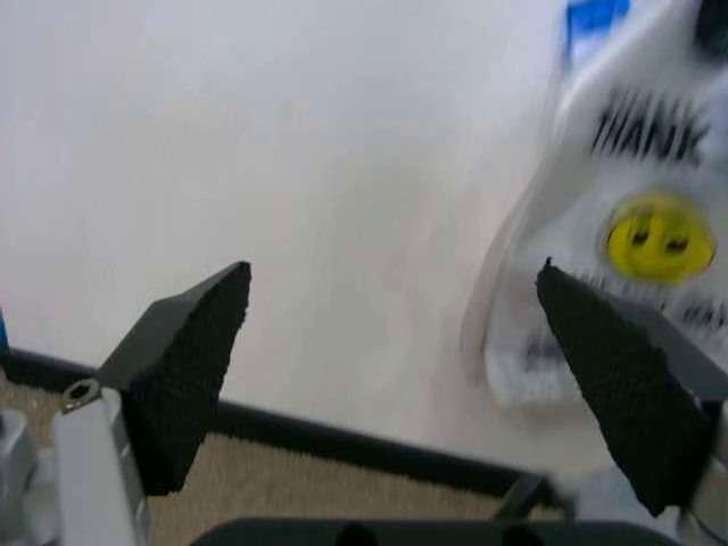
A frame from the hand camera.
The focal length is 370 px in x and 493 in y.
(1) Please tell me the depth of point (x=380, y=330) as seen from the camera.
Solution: roughly 496 mm
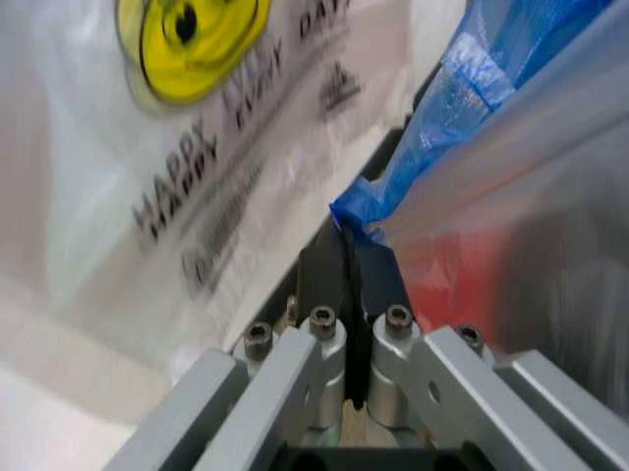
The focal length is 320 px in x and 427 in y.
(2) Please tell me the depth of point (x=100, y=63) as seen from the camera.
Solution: roughly 173 mm
